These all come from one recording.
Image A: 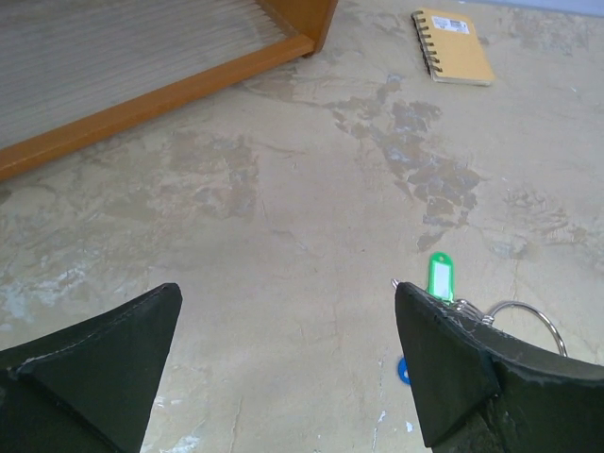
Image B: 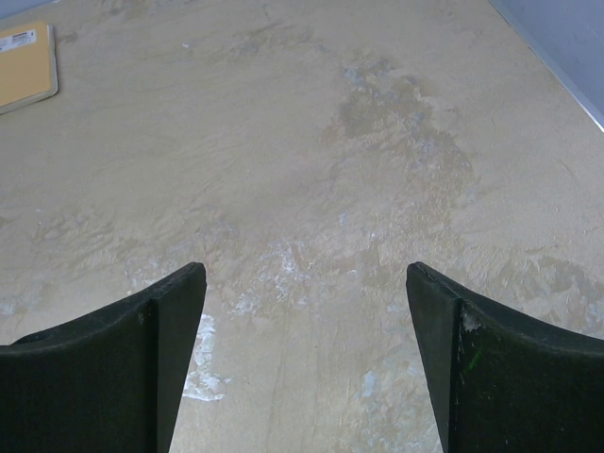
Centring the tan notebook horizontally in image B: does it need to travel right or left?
Right.
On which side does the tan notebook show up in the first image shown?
Right.
